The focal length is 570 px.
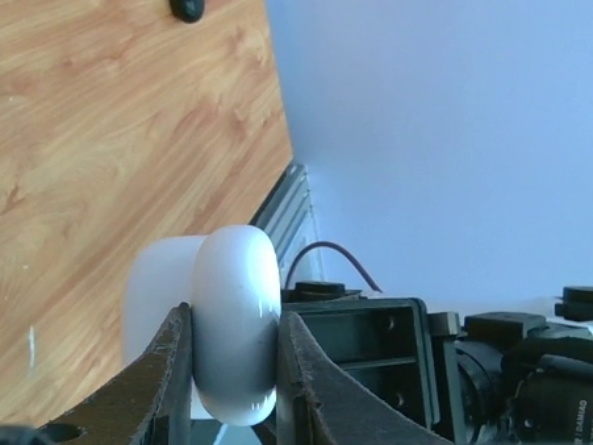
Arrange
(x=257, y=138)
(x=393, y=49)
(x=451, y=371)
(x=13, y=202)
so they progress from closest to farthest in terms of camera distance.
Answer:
(x=451, y=371) < (x=13, y=202) < (x=257, y=138) < (x=393, y=49)

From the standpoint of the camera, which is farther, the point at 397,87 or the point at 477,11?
the point at 397,87

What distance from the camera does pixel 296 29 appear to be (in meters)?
0.80

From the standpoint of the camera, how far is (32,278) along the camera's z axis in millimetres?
360

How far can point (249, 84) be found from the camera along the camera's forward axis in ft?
2.32

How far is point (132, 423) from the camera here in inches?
2.94

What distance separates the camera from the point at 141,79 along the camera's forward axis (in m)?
0.48

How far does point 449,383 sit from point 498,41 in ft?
2.05

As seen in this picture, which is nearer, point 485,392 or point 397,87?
point 485,392

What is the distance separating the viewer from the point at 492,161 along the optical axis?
0.83m

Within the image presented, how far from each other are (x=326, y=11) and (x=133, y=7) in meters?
0.37

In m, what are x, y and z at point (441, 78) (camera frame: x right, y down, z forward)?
(0.189, -0.190, 0.789)

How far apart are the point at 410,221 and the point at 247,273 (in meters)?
0.79

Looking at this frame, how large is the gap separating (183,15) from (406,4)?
0.34 meters

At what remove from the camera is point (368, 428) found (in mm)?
76

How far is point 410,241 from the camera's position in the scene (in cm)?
93.0

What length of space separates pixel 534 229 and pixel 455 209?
11.4cm

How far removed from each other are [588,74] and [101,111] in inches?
23.68

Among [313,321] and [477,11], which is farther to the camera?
[477,11]

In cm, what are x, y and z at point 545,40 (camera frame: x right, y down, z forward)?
(30.0, -22.1, 73.5)

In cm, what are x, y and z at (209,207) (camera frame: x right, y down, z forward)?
(-9.4, -1.5, 60.2)

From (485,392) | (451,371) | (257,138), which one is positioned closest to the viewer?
(451,371)

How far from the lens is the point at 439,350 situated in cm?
23.1
